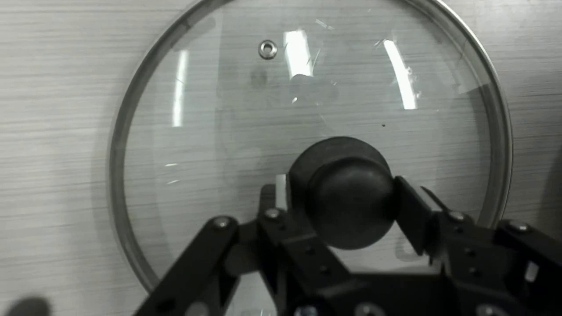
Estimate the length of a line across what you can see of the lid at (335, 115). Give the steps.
Real span ≈ 24.2 cm
Edges: (109, 157), (498, 85)
Apparent span = sqrt((498 - 109)^2 + (157 - 85)^2) = 396 px
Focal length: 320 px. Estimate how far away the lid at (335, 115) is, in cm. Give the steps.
Depth = focal length * real span / apparent span = 320 * 24.2 / 396 = 19.6 cm
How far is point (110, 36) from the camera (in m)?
0.18
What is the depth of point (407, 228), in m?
0.15
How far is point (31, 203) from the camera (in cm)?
18.7
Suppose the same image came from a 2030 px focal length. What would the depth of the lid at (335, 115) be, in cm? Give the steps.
Depth = focal length * real span / apparent span = 2030 * 24.2 / 396 = 124.1 cm
